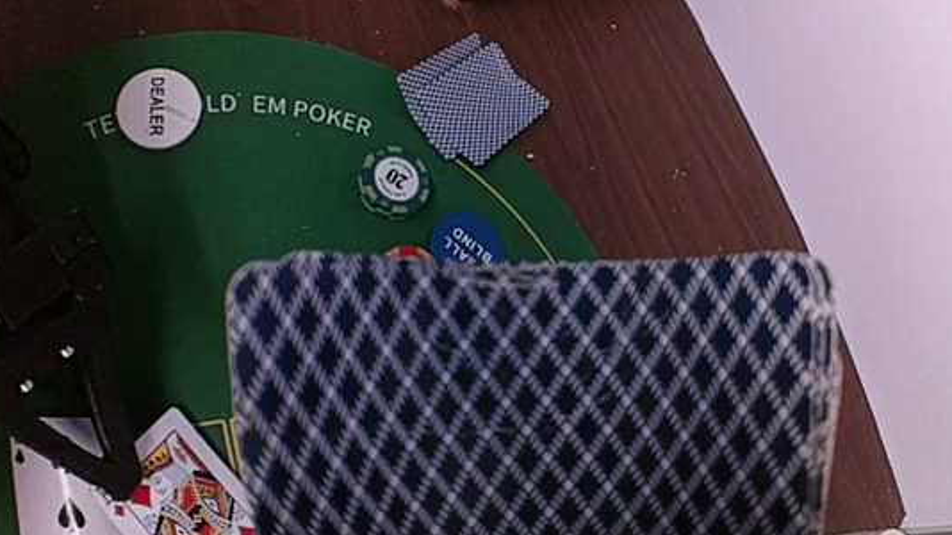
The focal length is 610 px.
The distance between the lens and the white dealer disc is 0.26 meters.
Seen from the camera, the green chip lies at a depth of 0.32 meters.
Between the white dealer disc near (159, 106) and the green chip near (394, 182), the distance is 0.14 meters.
